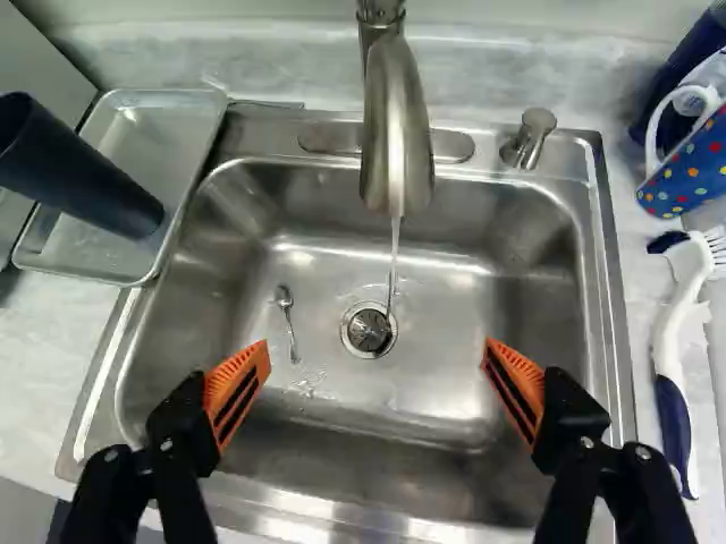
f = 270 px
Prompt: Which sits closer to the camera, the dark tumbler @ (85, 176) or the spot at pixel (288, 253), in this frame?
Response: The dark tumbler @ (85, 176).

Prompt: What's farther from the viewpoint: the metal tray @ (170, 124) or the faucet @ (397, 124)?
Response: The metal tray.

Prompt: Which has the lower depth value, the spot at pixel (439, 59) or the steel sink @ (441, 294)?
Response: The spot at pixel (439, 59).

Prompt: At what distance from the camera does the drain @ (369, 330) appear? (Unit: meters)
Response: 0.537 metres.

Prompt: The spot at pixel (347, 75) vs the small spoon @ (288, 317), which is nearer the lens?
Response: The spot at pixel (347, 75).

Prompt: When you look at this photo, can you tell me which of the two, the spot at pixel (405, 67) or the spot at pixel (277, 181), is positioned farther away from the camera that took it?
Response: The spot at pixel (277, 181).

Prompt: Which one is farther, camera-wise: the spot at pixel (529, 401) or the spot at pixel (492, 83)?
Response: The spot at pixel (492, 83).

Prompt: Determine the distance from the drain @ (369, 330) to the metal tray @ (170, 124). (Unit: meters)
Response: 0.490 metres.

